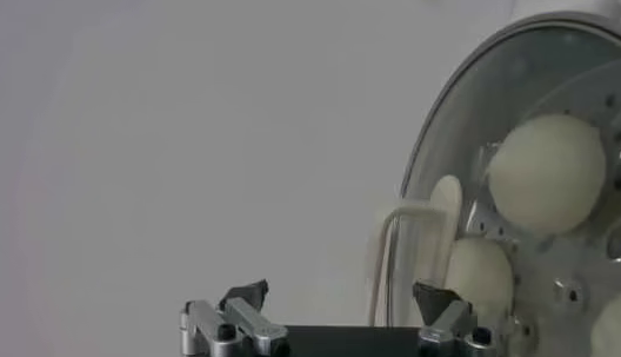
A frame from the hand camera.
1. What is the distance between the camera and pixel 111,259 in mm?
521
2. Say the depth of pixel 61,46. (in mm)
498
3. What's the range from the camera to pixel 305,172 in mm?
550
